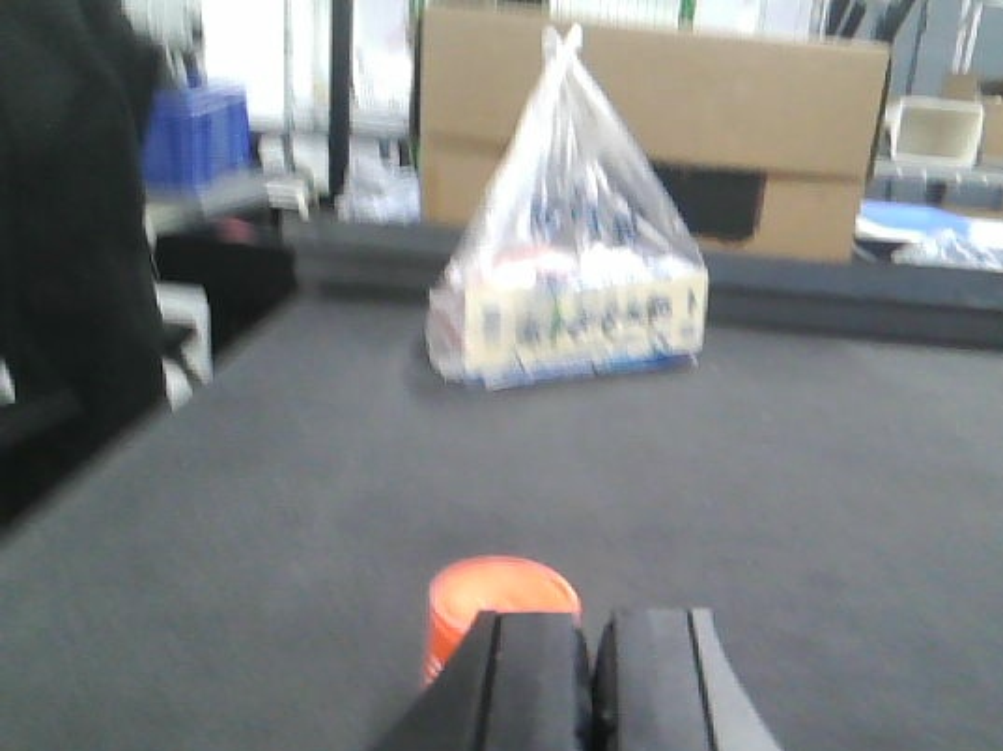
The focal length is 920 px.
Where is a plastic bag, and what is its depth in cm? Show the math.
Position in the image: (574, 275)
Edge pixels: (538, 82), (575, 373)
Span in pixels = √((575 − 538)² + (373 − 82)²) = 293 px
Real span ≈ 22.8 cm
Distance from the camera = focal length × real span / span in pixels = 920 × 22.8 / 293 = 71.6 cm
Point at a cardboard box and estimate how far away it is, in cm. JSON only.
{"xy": [781, 113], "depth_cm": 89.4}
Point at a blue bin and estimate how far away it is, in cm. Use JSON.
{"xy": [197, 139], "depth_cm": 139.3}
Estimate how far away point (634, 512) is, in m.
0.518
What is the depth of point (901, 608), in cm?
44.6
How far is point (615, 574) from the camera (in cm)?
45.1
